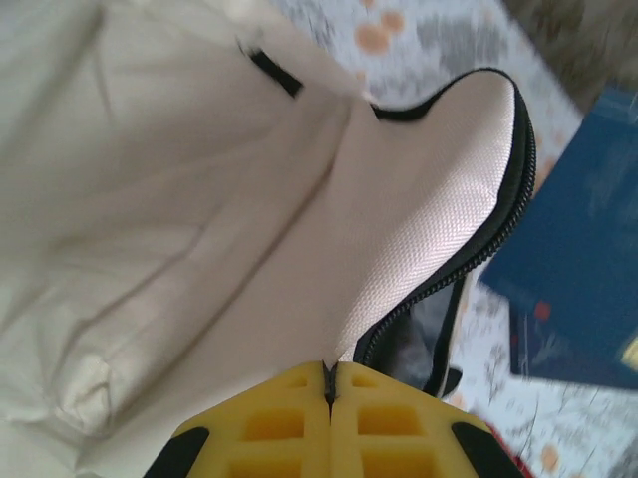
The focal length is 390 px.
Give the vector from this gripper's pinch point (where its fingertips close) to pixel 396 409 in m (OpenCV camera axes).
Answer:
(0.012, -0.003, -0.024)

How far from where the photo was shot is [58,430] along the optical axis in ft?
0.77

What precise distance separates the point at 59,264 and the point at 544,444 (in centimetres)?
42.7

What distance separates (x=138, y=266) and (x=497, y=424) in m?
0.33

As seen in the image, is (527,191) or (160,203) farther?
(160,203)

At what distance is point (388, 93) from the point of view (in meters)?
0.40

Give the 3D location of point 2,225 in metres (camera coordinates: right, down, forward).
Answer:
(-0.217, -0.010, 0.261)

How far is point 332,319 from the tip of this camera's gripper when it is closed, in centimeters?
1.7

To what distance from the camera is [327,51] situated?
0.39m

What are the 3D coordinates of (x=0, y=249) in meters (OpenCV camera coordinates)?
(-0.215, 0.007, 0.256)

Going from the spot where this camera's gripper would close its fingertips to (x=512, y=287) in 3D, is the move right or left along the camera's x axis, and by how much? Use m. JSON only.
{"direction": "right", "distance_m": 0.112}

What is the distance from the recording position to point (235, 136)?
12.97 inches

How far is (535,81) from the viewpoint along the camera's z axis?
47.6 centimetres

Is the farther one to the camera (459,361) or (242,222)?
(459,361)

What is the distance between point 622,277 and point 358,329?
178mm

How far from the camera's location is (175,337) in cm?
26.5

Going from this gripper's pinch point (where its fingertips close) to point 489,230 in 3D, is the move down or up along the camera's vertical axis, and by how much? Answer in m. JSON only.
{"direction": "up", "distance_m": 0.037}

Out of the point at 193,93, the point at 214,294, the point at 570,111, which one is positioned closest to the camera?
the point at 214,294

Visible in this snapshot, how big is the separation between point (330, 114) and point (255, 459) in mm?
316

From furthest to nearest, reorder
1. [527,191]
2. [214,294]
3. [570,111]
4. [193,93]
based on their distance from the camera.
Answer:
[570,111]
[193,93]
[214,294]
[527,191]

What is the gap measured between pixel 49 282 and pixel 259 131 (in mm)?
194

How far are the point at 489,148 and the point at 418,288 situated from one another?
0.146ft

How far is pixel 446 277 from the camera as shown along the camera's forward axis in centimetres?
11.0

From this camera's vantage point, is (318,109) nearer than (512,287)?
No

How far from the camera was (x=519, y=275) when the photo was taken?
228mm

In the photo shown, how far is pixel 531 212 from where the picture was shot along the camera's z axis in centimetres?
22.5

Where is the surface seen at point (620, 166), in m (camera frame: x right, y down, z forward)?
(0.157, -0.038, 0.202)
